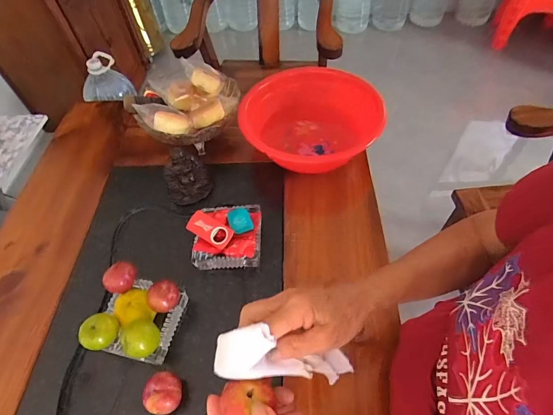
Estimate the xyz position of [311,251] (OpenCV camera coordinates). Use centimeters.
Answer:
(6.7, 8.3, 64.4)

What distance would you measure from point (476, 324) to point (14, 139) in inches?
52.38

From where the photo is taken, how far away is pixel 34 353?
1.836ft

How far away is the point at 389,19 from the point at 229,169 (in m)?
2.158

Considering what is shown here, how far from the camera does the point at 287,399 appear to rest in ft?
1.018

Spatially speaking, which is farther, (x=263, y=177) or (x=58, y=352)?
(x=263, y=177)

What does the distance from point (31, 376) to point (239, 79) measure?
1.208 metres

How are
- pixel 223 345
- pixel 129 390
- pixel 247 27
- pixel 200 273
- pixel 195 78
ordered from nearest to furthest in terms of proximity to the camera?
1. pixel 223 345
2. pixel 129 390
3. pixel 200 273
4. pixel 195 78
5. pixel 247 27

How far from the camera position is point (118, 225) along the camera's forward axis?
0.688 metres

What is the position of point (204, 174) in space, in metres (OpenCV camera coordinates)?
(-0.149, -0.068, 0.704)

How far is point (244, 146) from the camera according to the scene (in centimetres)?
79.7

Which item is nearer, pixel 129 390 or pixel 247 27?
pixel 129 390

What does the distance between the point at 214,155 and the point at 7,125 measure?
822mm

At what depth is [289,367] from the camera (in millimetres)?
311

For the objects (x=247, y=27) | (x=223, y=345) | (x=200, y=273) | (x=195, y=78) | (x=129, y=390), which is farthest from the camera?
(x=247, y=27)

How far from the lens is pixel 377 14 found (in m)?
2.279

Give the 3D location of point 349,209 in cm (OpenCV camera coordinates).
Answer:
(15.2, 0.3, 70.6)

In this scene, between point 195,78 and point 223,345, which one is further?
point 195,78

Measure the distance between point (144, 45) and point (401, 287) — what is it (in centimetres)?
228.6

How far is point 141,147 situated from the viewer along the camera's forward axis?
813 mm

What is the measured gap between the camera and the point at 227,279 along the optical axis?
0.620 m

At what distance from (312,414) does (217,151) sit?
0.551 metres

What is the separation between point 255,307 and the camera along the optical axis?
32.4 centimetres
